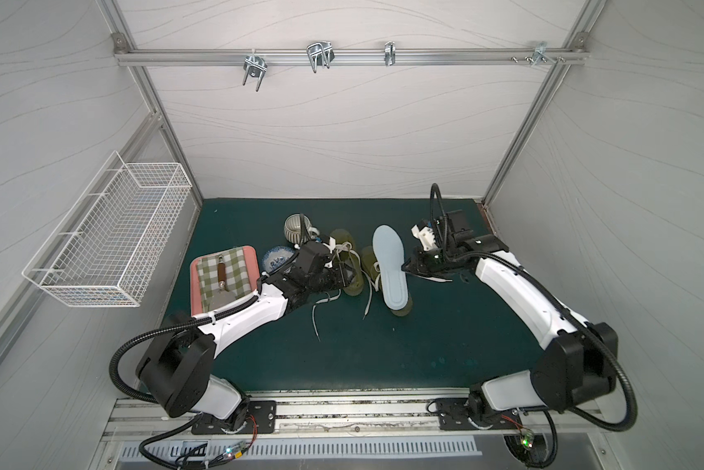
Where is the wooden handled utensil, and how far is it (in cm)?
(221, 265), 102.0 cm
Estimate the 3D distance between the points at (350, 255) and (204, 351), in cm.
61.5
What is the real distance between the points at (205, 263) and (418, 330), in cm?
73.1
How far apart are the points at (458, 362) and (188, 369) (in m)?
0.709
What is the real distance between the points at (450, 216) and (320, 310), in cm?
50.2
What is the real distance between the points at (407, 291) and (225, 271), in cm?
59.7
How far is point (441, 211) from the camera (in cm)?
66.9
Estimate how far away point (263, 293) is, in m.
0.579
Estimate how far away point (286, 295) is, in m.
0.595
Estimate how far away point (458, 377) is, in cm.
82.5
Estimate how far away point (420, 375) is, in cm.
82.2
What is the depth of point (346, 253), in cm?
98.1
